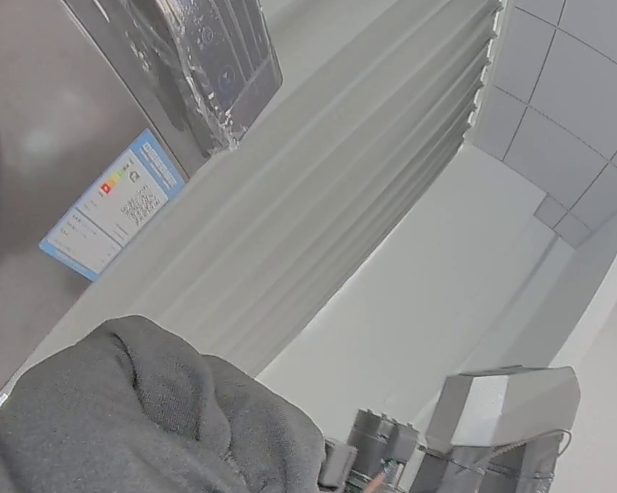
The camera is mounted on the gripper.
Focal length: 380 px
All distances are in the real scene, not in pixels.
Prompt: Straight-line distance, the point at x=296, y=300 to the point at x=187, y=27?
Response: Estimated: 1.86 m.

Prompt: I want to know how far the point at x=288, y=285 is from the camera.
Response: Roughly 1.81 m from the viewpoint.

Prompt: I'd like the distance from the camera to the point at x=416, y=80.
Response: Depth: 1.62 m.

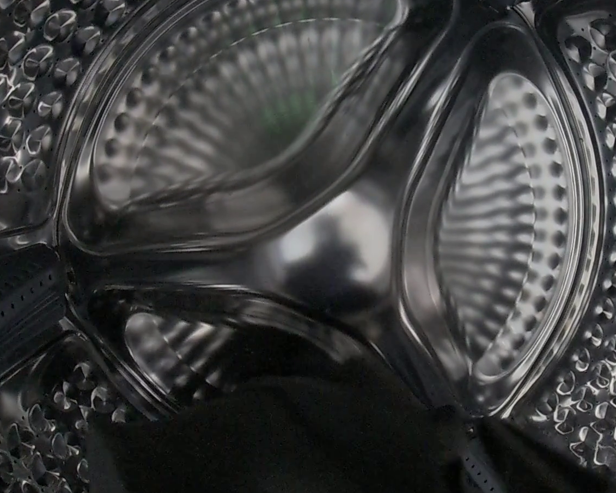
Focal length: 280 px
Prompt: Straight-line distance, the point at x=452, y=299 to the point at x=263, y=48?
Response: Estimated: 0.26 m.

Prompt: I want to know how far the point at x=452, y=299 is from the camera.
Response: Roughly 0.20 m from the viewpoint.

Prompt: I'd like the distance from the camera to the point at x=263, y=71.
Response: Depth: 0.21 m.

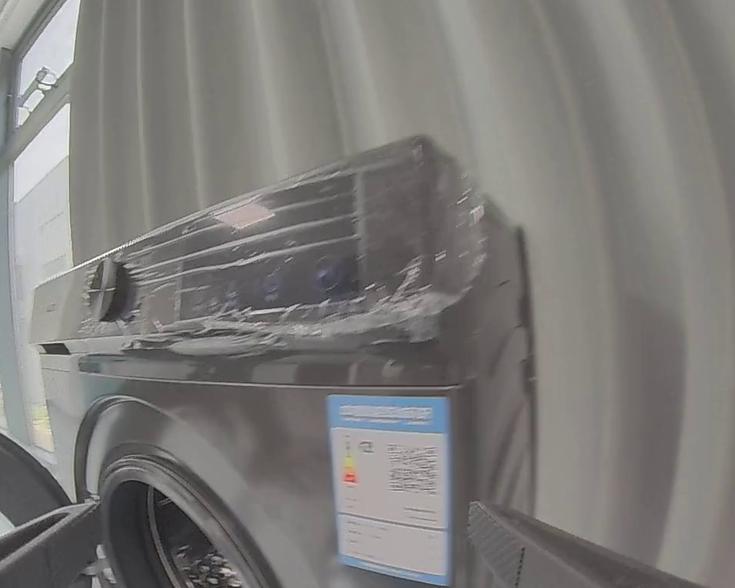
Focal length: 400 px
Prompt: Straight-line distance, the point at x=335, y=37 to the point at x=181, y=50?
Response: Estimated: 0.45 m.

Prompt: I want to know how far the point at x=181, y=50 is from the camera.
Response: Roughly 0.86 m from the viewpoint.

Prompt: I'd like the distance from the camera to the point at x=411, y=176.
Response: Depth: 0.19 m.

